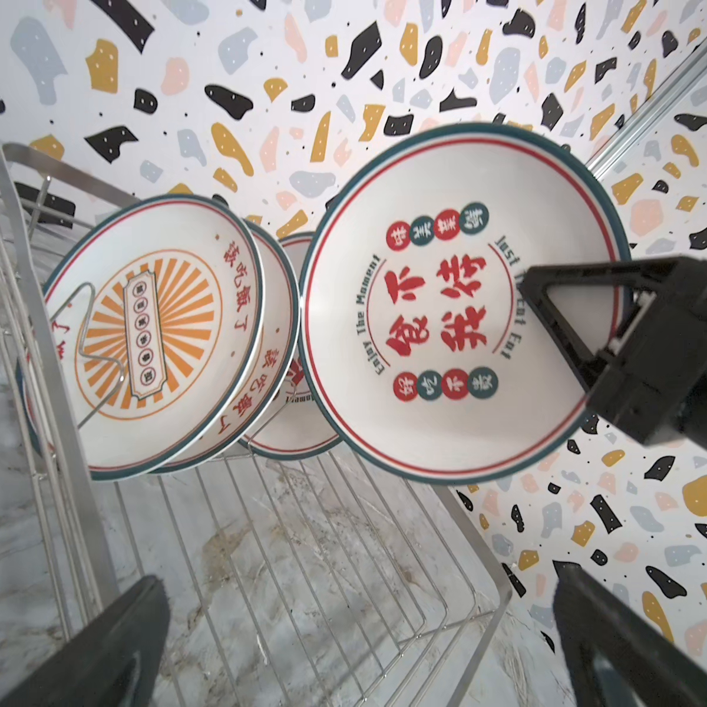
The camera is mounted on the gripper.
how far in front of the tool tip is the dish rack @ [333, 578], along the approach
a. 11.2 centimetres
b. 18.5 centimetres
c. 30.4 centimetres
d. 50.0 centimetres
b
In this image, how far are the gripper's fingertips from the lettered plate @ [168, 261]?
a. 48.9 centimetres
b. 95.6 centimetres
c. 25.0 centimetres
c
